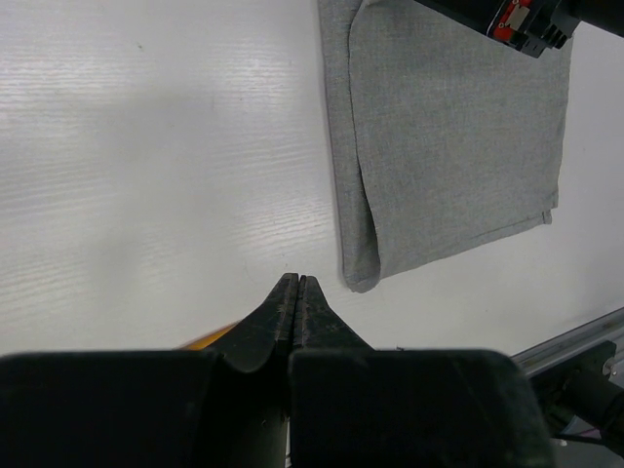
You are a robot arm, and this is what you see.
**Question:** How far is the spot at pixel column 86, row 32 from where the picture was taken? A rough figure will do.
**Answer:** I'd say 20 cm.

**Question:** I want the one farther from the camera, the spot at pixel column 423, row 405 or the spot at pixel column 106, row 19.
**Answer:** It's the spot at pixel column 106, row 19.

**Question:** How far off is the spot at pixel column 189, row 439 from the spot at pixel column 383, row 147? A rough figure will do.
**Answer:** Close to 28 cm.

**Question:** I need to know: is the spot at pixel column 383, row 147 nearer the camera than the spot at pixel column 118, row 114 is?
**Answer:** no

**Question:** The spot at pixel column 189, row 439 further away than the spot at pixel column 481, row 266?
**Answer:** no

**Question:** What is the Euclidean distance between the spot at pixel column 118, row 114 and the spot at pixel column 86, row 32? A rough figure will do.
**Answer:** Just about 4 cm.

